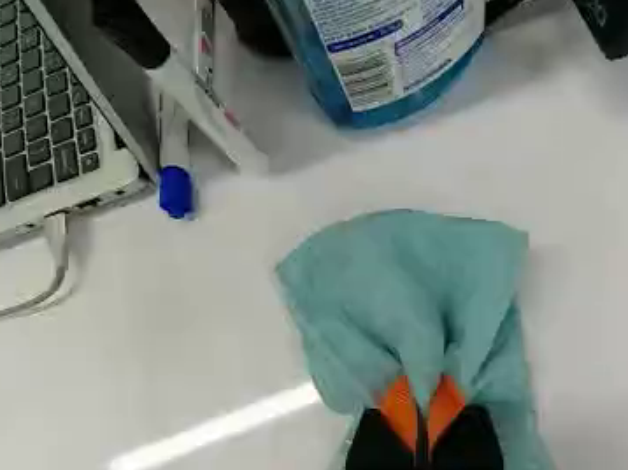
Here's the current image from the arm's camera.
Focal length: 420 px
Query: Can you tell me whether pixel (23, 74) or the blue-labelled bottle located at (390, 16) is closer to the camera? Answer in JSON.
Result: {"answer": "blue-labelled bottle located at (390, 16)"}
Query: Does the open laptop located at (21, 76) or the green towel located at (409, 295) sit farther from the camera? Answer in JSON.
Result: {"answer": "open laptop"}
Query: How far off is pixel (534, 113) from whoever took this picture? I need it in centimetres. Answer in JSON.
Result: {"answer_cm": 24.5}
